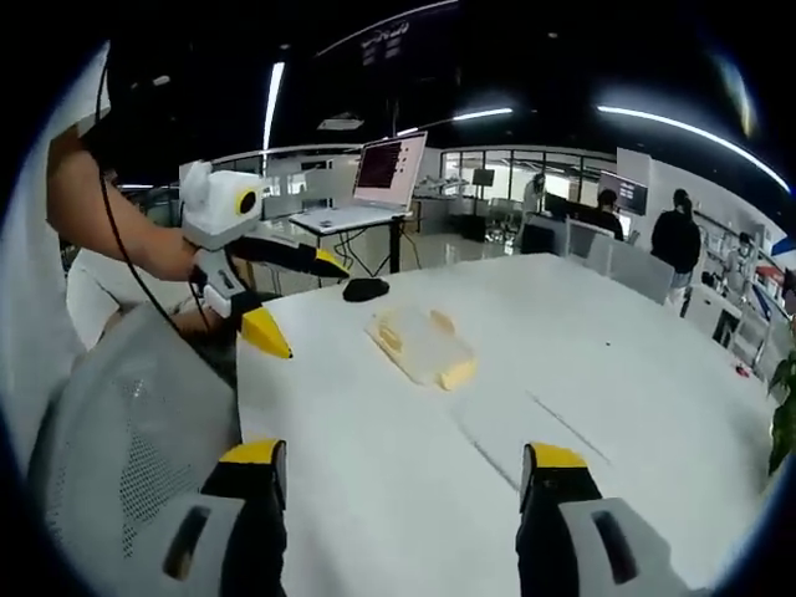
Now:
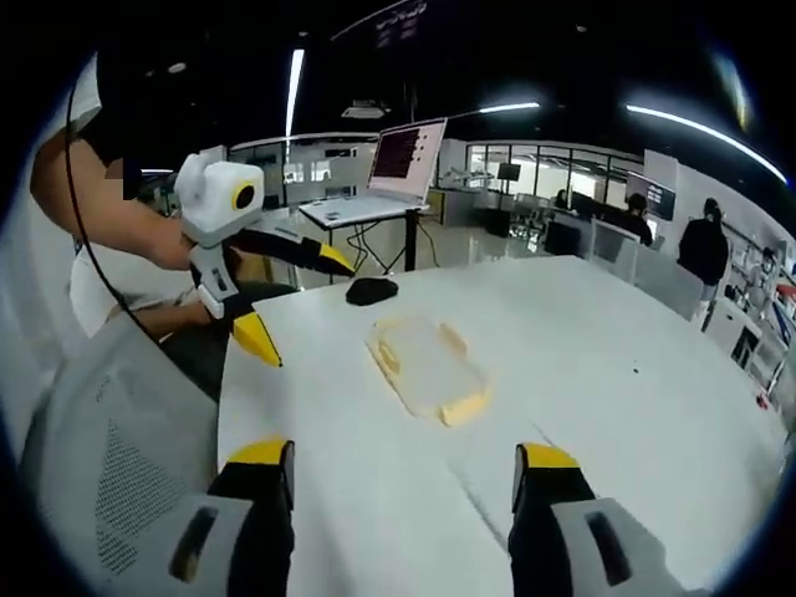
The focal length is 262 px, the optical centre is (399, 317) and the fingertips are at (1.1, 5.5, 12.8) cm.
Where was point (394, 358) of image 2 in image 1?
[396, 338]
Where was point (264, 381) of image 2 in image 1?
[278, 369]
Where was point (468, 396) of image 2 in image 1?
[459, 364]
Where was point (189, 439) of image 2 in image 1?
[211, 424]
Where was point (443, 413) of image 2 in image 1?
[442, 379]
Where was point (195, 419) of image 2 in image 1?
[215, 405]
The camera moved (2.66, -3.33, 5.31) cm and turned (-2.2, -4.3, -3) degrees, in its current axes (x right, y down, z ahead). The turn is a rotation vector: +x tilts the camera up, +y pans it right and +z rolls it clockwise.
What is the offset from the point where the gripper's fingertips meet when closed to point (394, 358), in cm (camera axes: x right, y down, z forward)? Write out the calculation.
Match in image 1: (396, 338)
Lens distortion: small
Without the rotation = (396, 338) rotated by (2.2, 4.3, 3) degrees = (415, 328)
Shift in y = 328 - 358 = -30 px
Pixels from centre = 328 - 317 = 11 px
Depth = (focal length × move down - pixels from centre × move ahead) / shift = (262 × (-3.33) - 11 × 5.31) / (-30) = (-872.46 - 58.41) / (-30) = -930.87 / (-30) = 31.0 cm
Right of the camera = (x - centre x) × depth / focal length = (394 - 399) × 31.0 / 262 = -0.6 cm
Down from the camera = (y - centre y) × depth / focal length = (358 - 317) × 31.0 / 262 = 4.9 cm
Offset = (right, down, depth) - fingertips = (-0.6, 4.9, 31.0) - (1.1, 5.5, 12.8) = (-1.7, -0.6, 18.2) cm
Would closing now pinch that exact spot? no
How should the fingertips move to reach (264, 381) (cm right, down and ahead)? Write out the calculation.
Match in image 1: (278, 369)
Lens distortion: too large to triangulate
Depth by eye ≈ 29.8 cm
Right of the camera ≈ -17.4 cm
Down from the camera ≈ 8.1 cm
Offset = (right, down, depth) - fingertips = (-17.4, 8.1, 29.8) - (1.1, 5.5, 12.8) = (-18.5, 2.6, 17.0) cm
Would closing now pinch that exact spot? no
